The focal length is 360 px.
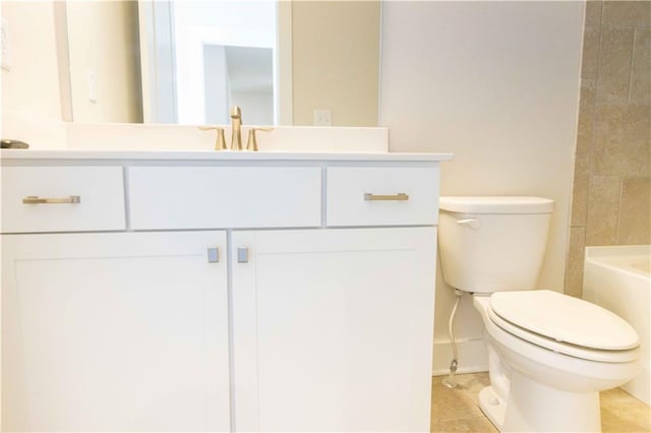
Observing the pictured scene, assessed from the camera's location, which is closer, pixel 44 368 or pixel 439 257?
pixel 44 368

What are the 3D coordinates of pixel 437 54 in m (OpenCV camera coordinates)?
(0.46, -0.66, 1.46)

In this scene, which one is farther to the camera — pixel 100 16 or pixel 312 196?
pixel 100 16

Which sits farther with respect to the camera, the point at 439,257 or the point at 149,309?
the point at 439,257

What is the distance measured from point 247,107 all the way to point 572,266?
1.57 meters

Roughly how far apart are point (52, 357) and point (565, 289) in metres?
1.91

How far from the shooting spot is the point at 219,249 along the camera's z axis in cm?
86

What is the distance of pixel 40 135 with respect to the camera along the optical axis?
3.49 feet

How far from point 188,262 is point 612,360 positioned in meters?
1.07

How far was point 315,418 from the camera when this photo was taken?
37.4 inches

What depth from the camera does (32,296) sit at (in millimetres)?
820

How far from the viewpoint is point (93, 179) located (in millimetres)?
814

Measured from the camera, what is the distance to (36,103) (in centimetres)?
107

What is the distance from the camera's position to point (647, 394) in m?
1.37

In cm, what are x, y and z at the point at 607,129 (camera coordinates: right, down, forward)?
(124, -38, 158)

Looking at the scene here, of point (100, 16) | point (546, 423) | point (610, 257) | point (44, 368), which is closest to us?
point (44, 368)

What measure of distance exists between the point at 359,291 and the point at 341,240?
0.14 m

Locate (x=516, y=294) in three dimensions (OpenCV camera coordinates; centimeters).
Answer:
(65, 26, 122)

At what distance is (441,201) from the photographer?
135 centimetres

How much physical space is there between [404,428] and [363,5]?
1450mm

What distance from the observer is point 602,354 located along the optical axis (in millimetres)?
895

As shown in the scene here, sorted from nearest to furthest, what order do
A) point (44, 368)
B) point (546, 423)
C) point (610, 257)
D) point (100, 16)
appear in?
point (44, 368), point (546, 423), point (100, 16), point (610, 257)

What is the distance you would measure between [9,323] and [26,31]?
32.6 inches
